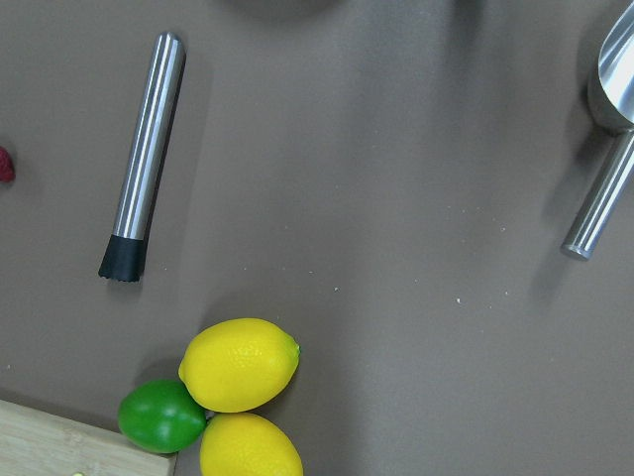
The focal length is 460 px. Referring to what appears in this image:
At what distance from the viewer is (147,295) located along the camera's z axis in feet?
1.281

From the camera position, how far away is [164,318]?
388 millimetres

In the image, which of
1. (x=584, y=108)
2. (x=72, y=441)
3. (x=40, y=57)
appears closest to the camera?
(x=584, y=108)

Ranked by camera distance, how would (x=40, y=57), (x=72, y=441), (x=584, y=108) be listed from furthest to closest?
1. (x=40, y=57)
2. (x=72, y=441)
3. (x=584, y=108)

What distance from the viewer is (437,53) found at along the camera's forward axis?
1.202 ft

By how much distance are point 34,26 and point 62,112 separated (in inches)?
3.30

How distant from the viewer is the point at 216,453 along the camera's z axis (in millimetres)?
327

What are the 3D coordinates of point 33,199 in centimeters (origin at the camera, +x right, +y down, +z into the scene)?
(-25.1, -3.2, 40.3)

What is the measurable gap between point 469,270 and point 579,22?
0.211 metres

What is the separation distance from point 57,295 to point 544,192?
41.4 centimetres

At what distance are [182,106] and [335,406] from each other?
11.02 inches

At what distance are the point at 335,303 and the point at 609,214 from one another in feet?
0.670

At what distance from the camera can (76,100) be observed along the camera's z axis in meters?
0.400

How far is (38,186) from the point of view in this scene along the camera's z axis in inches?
15.85

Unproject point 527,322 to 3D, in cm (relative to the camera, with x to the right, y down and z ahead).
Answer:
(16.3, 6.7, 35.6)

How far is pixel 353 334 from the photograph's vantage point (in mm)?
371

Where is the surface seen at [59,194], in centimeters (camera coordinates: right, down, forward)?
(-22.6, -3.6, 40.0)

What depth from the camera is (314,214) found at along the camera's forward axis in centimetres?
37.5

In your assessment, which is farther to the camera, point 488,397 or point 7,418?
point 7,418

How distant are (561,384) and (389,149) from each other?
22.6cm

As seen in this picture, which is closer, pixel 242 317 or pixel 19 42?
pixel 242 317

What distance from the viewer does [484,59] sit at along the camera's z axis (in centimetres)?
36.2

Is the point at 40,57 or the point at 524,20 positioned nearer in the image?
the point at 524,20
